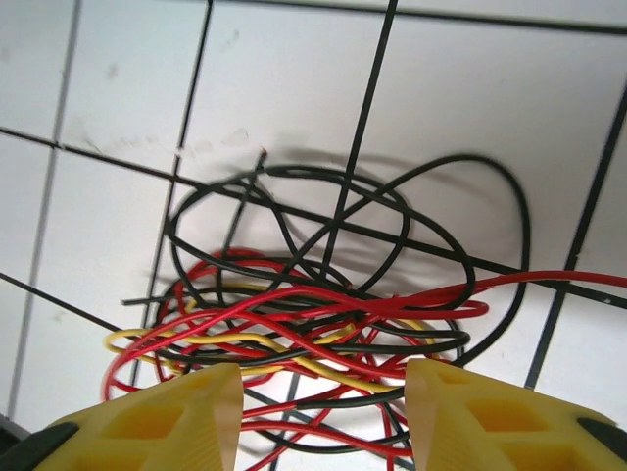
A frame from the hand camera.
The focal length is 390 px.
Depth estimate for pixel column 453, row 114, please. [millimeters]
about 168 mm
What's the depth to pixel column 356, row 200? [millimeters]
about 184 mm
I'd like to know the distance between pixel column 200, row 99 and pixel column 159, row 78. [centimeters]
about 3.2 cm
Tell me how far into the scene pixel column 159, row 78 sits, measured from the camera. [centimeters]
about 22.1 cm
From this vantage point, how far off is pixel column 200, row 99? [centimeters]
about 21.2 cm
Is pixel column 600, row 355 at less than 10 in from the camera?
yes
